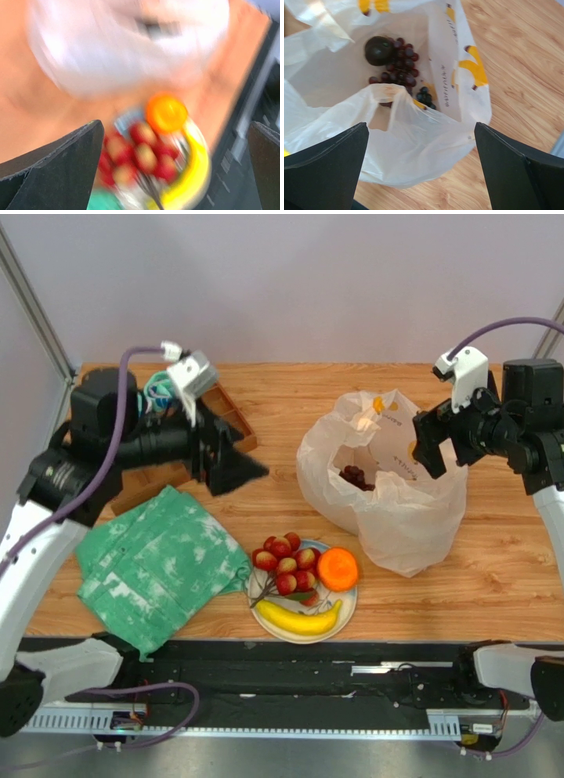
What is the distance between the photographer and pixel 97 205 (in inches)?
16.95

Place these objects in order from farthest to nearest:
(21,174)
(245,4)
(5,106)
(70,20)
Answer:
1. (245,4)
2. (5,106)
3. (70,20)
4. (21,174)

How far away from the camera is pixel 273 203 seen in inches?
4.17

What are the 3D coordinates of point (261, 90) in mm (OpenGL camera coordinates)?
(300, 35, -607)

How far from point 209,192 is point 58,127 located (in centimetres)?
31.5

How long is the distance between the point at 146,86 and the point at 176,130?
0.132 metres

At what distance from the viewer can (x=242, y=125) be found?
56.8 centimetres

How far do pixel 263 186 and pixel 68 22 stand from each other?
0.314 meters

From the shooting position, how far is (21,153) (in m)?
0.475

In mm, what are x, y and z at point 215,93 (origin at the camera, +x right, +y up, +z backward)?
(175, 27, -587)

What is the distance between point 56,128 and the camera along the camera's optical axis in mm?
499

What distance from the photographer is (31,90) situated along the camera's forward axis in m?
0.515

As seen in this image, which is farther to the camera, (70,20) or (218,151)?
(218,151)

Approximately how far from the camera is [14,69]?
20.64 inches

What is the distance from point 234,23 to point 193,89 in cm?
25.2

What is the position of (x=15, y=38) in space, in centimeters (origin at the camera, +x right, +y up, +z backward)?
(-24.3, 13.1, -54.6)

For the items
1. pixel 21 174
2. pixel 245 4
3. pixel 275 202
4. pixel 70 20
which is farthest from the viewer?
pixel 245 4

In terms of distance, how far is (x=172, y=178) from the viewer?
0.417 meters

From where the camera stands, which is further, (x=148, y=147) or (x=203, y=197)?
(x=203, y=197)

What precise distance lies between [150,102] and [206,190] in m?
0.206

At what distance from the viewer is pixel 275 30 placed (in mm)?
702

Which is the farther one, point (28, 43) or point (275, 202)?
point (28, 43)

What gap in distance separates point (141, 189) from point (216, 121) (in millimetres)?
229
